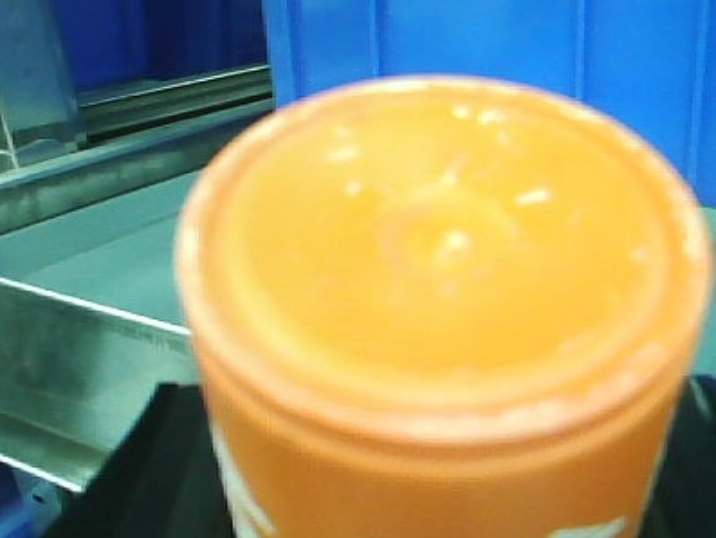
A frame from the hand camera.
- depth to the point at (192, 2): 925 millimetres.
- depth to the point at (617, 426): 73 millimetres.
- depth to the point at (266, 343): 76 millimetres.
- depth to the point at (482, 55): 523 millimetres.
- depth to the point at (262, 414): 76 millimetres.
- depth to the point at (610, 416): 72 millimetres.
